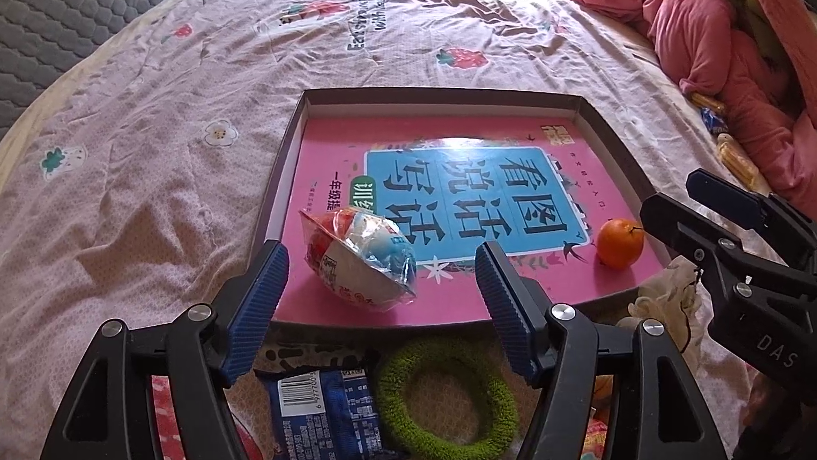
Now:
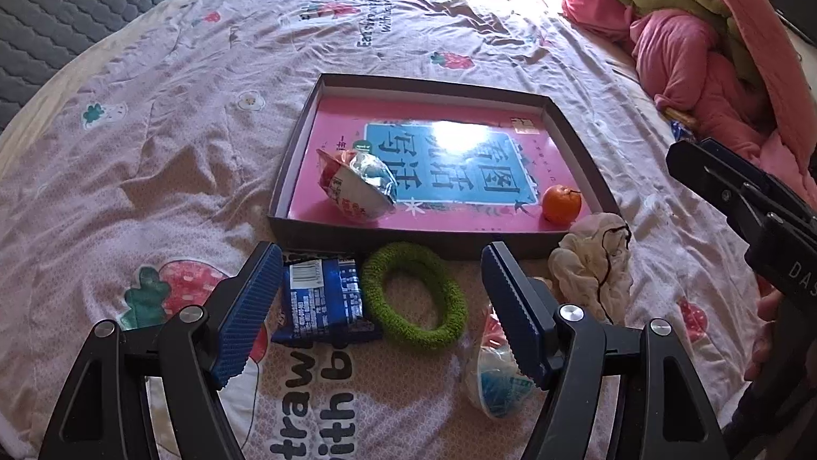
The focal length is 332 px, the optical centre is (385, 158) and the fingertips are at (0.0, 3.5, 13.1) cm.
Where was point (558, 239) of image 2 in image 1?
[627, 301]
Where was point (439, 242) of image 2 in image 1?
[477, 330]
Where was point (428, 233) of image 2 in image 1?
[461, 324]
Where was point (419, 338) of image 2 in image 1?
out of view
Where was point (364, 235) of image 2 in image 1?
[375, 335]
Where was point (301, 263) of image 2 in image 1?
[292, 376]
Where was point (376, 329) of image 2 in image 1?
[401, 455]
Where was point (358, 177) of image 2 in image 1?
[359, 258]
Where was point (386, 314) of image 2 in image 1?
[413, 438]
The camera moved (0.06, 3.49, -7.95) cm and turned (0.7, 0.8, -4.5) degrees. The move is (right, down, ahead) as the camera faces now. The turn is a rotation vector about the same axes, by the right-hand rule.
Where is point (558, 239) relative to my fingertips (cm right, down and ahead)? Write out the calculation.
In image 1: (627, 301)
Lens distortion: too large to triangulate
Depth ≈ 23.2 cm
Right of the camera ≈ 13.8 cm
Down from the camera ≈ 6.4 cm
Offset = (right, down, depth) − fingertips = (13.8, 6.4, 23.2) − (0.0, 3.5, 13.1) = (13.8, 2.9, 10.1) cm
Between the fingers? no
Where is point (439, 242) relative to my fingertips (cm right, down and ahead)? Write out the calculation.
In image 1: (477, 330)
Lens distortion: too large to triangulate
Depth ≈ 23.2 cm
Right of the camera ≈ 3.9 cm
Down from the camera ≈ 6.0 cm
Offset = (right, down, depth) − fingertips = (3.9, 6.0, 23.2) − (0.0, 3.5, 13.1) = (3.9, 2.5, 10.1) cm
Between the fingers? no
